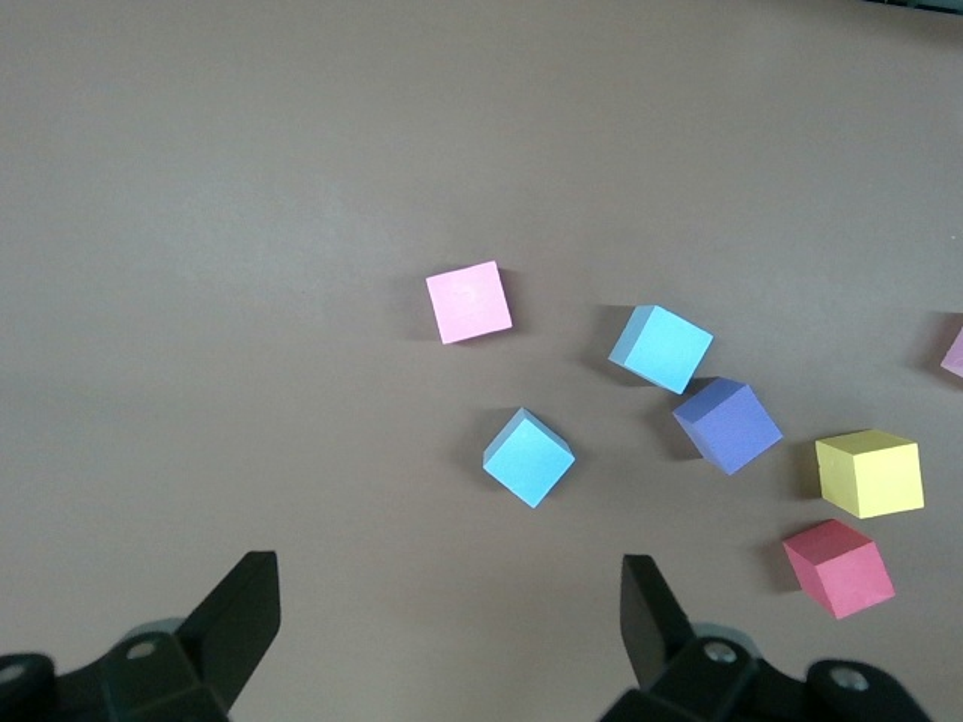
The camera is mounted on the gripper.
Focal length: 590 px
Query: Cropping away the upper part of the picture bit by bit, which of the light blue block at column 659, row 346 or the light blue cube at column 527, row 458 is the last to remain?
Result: the light blue cube
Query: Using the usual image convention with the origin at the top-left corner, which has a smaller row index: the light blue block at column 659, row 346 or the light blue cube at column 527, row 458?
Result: the light blue block
